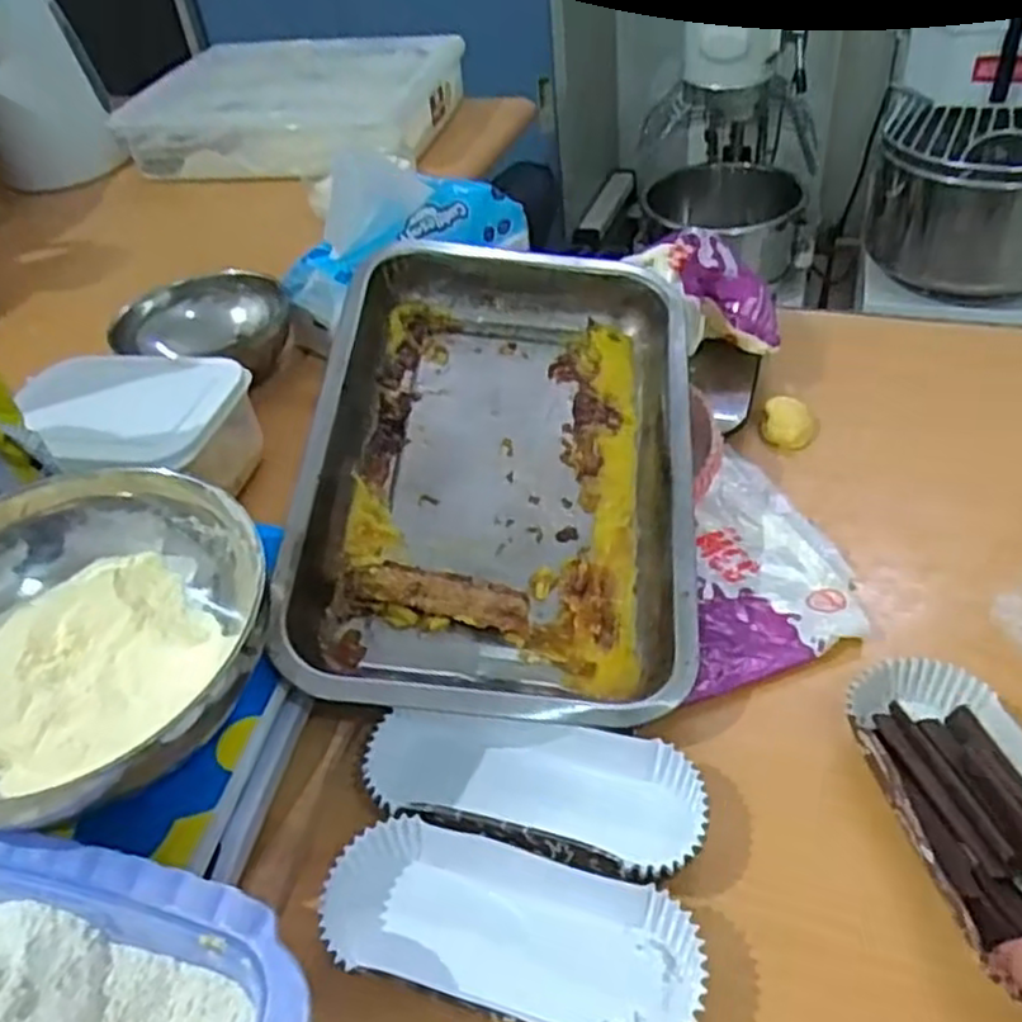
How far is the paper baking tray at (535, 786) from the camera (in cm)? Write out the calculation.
Edge pixels: (368, 743), (706, 827)
Physical span ≈ 15.5 cm
Span in pixels = √((706 - 368)² + (827 - 743)²) = 348 px
Focal length ≈ 870 px
Distance = focal length × physical span / span in pixels = 870 × 15.5 / 348 = 38.8 cm
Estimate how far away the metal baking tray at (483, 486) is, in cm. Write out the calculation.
Edge pixels: (483, 247), (483, 715)
Physical span ≈ 26.2 cm
Span in pixels = 715 - 247 = 468 px
Distance = focal length × physical span / span in pixels = 870 × 26.2 / 468 = 48.7 cm
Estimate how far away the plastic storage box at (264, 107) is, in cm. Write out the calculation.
Edge pixels: (110, 116), (458, 105)
Physical span ≈ 43.2 cm
Span in pixels = √((458 - 110)² + (116 - 105)²) = 348 px
Distance = focal length × physical span / span in pixels = 870 × 43.2 / 348 = 108.0 cm
